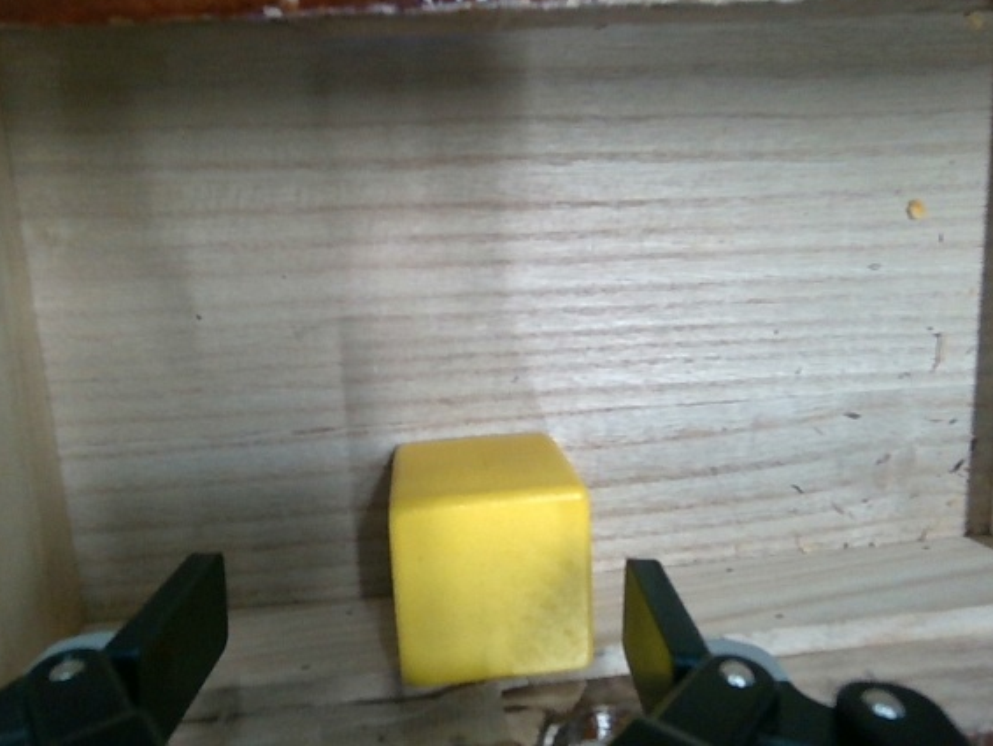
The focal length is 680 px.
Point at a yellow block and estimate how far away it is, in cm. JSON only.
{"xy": [490, 513], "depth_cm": 16.4}
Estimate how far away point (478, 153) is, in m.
0.198
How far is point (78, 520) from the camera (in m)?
0.203
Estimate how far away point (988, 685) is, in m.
0.173
